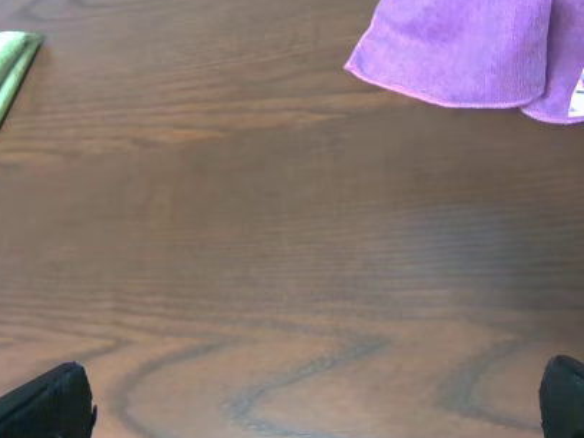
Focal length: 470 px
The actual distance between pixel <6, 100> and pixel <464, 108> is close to 488 mm.
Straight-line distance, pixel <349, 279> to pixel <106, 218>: 231 mm.
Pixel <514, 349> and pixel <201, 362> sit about 205 mm from each other.
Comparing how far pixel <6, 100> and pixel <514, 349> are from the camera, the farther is pixel <6, 100>.
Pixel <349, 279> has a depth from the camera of 316 mm.
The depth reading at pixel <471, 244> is 298 mm.
